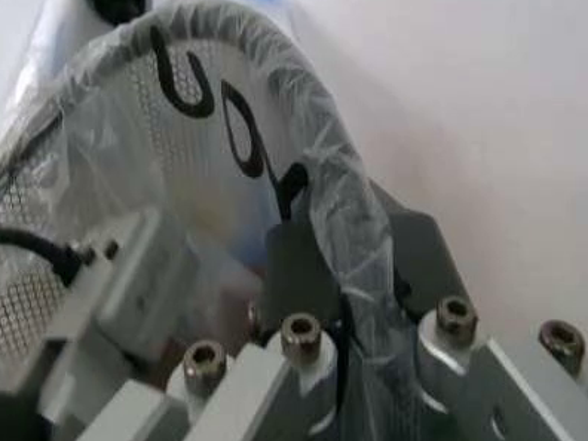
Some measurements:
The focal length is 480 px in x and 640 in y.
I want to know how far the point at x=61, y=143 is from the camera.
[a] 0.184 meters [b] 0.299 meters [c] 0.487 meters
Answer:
[a]
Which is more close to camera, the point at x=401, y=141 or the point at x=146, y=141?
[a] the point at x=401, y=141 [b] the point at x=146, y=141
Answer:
[b]
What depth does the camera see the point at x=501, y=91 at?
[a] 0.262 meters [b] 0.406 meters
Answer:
[b]
